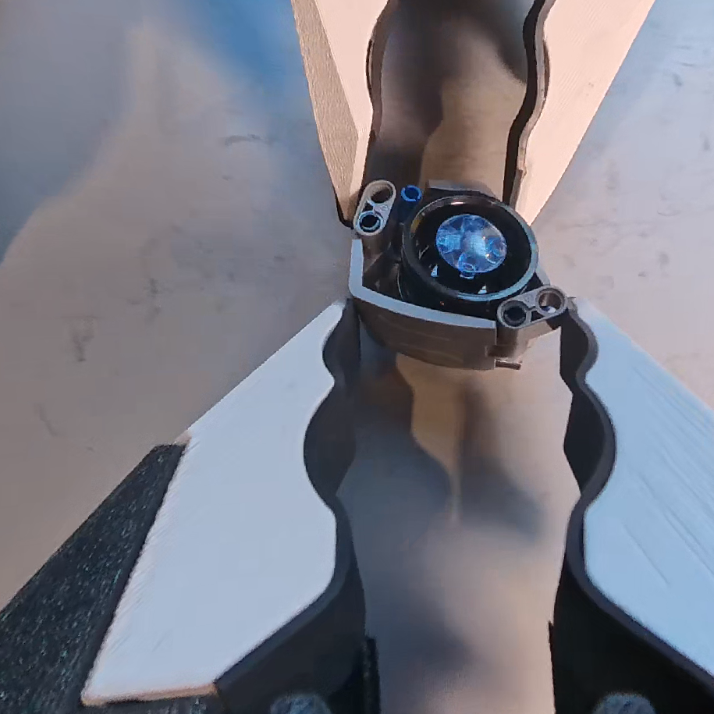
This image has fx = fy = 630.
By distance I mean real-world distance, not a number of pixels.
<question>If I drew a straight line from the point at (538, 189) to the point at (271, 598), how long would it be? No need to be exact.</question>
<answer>~5 in.</answer>
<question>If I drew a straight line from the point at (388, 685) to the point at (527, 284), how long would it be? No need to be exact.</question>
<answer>~4 in.</answer>
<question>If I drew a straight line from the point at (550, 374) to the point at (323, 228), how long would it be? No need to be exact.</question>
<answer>~3 in.</answer>
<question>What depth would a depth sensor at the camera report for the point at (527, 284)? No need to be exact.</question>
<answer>~5 in.</answer>
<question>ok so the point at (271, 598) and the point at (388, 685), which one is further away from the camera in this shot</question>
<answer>The point at (388, 685).</answer>
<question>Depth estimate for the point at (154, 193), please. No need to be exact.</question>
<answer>~7 in.</answer>
